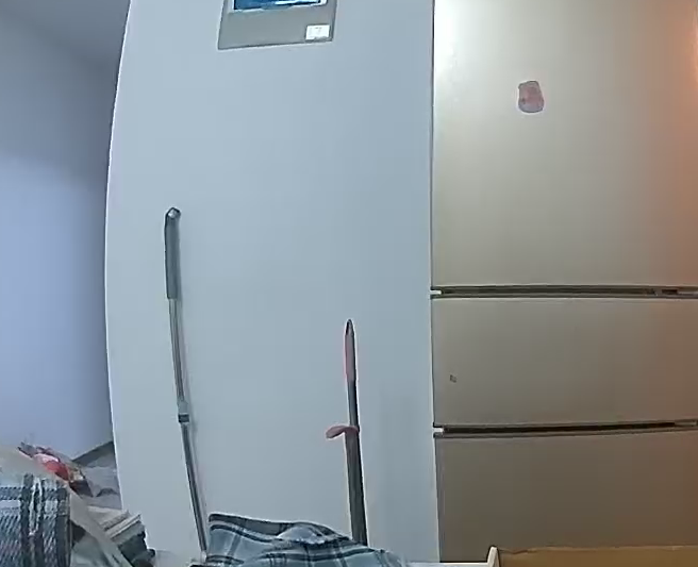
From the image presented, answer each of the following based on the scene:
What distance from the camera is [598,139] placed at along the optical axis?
1.11 m

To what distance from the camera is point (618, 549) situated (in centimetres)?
40.1

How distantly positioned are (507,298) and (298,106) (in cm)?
89.1

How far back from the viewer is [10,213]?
3.07 meters

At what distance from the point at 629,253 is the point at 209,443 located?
1207 millimetres

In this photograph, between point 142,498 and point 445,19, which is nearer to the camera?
point 445,19

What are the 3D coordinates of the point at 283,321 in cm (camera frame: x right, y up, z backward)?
(-17.3, -9.7, -171.9)

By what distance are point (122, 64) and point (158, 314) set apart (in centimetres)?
75.2

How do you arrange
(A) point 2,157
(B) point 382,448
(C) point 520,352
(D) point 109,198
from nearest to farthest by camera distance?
(C) point 520,352 < (B) point 382,448 < (D) point 109,198 < (A) point 2,157

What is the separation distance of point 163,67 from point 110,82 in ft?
7.76

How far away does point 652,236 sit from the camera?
109.0 cm

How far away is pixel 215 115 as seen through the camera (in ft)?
5.79

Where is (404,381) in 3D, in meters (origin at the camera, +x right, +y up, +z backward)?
(0.143, -0.251, -1.668)

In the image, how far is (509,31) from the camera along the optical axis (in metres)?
1.14

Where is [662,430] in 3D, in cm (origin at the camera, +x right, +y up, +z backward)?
(56.9, -26.4, -107.5)

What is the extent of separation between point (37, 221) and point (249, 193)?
211.1 centimetres

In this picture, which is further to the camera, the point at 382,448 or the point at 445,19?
the point at 382,448

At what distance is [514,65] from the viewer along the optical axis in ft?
3.72

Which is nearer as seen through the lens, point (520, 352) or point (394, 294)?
point (520, 352)

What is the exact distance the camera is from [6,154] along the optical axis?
119.07 inches

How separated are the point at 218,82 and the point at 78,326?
7.612 ft

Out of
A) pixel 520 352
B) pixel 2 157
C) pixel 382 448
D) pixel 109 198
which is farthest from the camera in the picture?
pixel 2 157

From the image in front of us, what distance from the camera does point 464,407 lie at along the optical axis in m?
1.14
